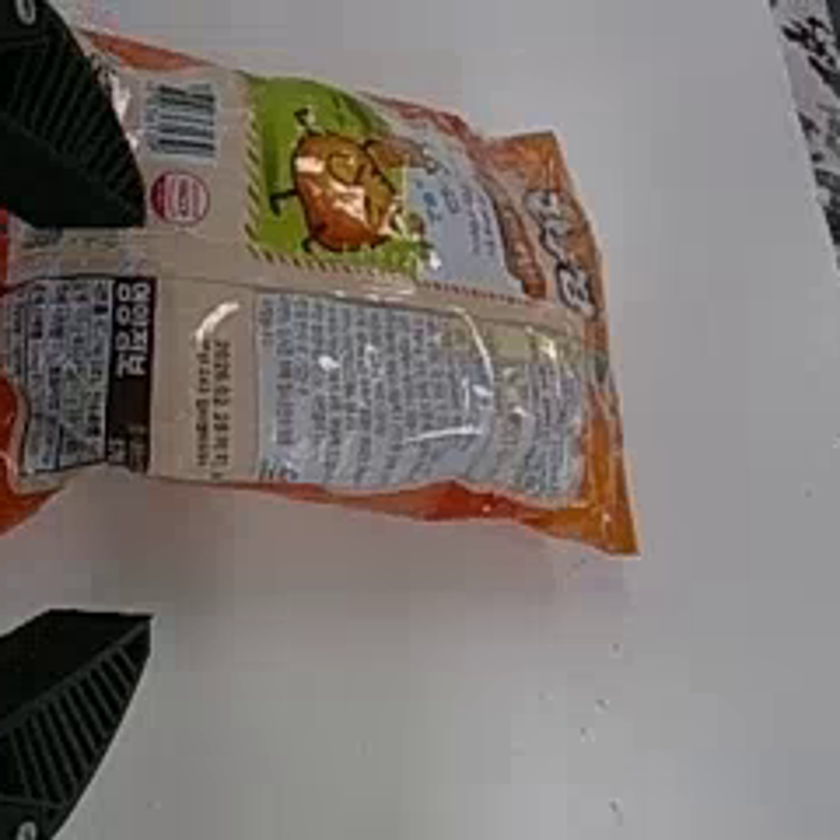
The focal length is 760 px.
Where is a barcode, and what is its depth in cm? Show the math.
Pixel: (180, 106)
Edges: (145, 122), (215, 122)
Size in pixels = 215 - 145 = 70 px
Physical size ≈ 1.8 cm
Distance from the camera = focal length · physical size / size in pixels = 760 · 1.8 / 70 = 19.5 cm
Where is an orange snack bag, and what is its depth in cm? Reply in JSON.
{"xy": [327, 341], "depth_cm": 20.3}
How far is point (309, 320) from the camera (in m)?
0.202
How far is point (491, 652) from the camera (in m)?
0.273
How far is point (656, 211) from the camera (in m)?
0.377
